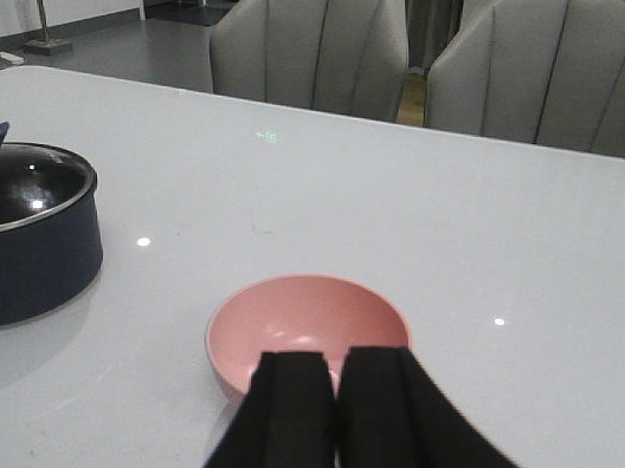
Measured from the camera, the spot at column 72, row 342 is 17.7 in away.
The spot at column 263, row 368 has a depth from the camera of 4.1 in.
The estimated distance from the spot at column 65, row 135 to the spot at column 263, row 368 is 31.7 in.
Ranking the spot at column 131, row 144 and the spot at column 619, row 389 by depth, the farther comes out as the spot at column 131, row 144.
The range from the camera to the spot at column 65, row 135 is 32.3 in.
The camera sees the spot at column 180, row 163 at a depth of 29.6 in.
